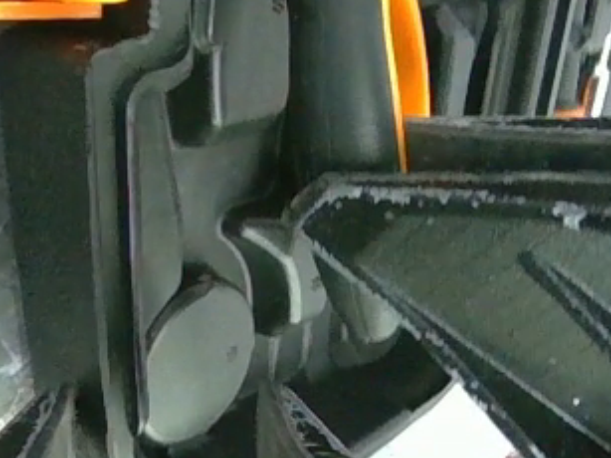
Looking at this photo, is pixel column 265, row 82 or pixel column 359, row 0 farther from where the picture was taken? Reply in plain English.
Pixel column 265, row 82 is farther.
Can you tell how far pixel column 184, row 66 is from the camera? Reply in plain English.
Its depth is about 12.7 cm.
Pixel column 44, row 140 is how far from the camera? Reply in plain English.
Somewhere near 12.9 cm.
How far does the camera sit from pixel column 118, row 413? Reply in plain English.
Maybe 13.9 cm.
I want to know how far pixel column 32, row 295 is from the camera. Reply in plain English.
Around 14.7 cm.
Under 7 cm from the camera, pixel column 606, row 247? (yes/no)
No
